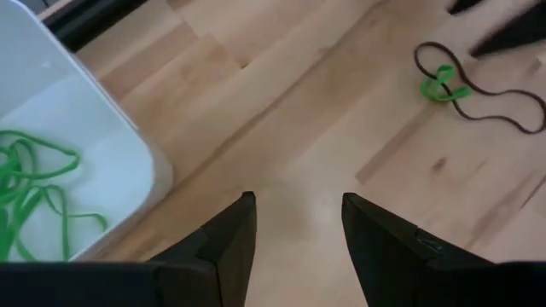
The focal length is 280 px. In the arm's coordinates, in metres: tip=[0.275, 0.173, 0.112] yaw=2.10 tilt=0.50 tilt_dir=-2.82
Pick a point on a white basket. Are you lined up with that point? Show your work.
White basket: at (128, 145)
Where the gripper would land: (272, 199)
Gap right in the picture ≈ -0.114 m
Gap up in the picture ≈ 0.042 m
Picture right, in the arm's axes = (cos(yaw), sin(yaw)) = (cos(2.10), sin(2.10)) = (-0.505, 0.863)
Picture up, in the arm's axes = (-sin(yaw), cos(yaw)) = (-0.863, -0.505)
Move = gap right · picture right + gap up · picture up = -0.114 · (-0.505, 0.863) + 0.042 · (-0.863, -0.505) = (0.021, -0.120) m
New position = tip + move = (0.275, 0.173) + (0.021, -0.120) = (0.296, 0.053) m
Distance to move = √(0.021² + (-0.120)²) = 0.122 m
Lined up (within 0.02 m)? 0.122 ≥ 0.02, so no
